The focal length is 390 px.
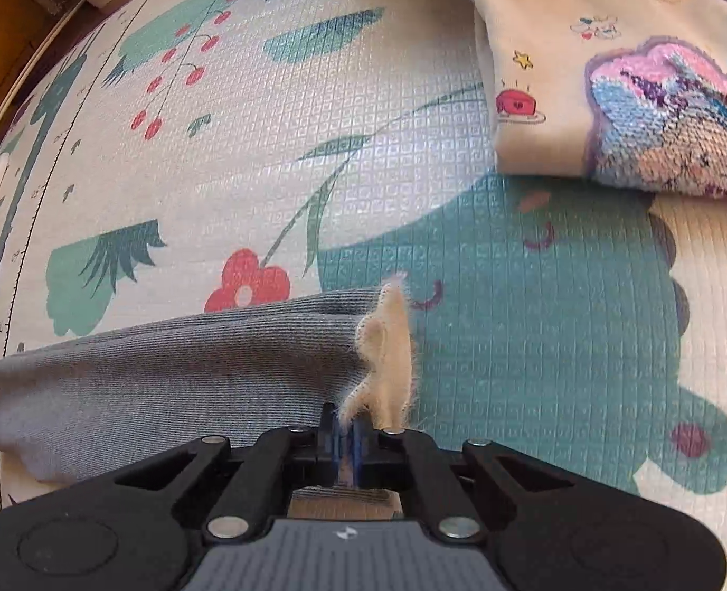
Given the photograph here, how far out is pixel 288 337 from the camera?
16.0 centimetres

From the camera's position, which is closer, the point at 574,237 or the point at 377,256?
the point at 574,237

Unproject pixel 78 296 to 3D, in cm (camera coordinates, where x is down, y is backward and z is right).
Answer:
(-0.3, -29.1, -25.7)

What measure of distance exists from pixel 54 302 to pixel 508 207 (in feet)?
1.327

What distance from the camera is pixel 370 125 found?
22.1 cm

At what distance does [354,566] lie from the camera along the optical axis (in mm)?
46

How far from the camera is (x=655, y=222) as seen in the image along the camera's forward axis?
150mm

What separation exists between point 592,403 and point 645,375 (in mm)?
28

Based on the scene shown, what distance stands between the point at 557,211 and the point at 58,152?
62.5 centimetres

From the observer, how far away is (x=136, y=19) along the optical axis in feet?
1.629

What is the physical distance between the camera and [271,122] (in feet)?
0.832

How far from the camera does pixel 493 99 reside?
0.184m

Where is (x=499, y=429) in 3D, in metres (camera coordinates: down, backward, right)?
(0.056, -0.154, 0.058)

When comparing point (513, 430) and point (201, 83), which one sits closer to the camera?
point (513, 430)

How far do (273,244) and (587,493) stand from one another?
0.652 ft

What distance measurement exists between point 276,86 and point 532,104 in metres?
0.196

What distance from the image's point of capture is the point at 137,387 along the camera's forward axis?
0.180 meters

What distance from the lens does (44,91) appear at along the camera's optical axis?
659 millimetres

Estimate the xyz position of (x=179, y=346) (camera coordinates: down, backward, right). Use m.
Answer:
(0.023, -0.172, -0.087)

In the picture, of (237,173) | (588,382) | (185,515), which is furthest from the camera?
(237,173)

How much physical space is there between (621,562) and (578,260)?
0.476 feet

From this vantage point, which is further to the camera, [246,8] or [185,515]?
[246,8]

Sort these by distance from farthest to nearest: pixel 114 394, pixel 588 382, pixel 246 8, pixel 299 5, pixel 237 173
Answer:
pixel 246 8
pixel 299 5
pixel 237 173
pixel 114 394
pixel 588 382
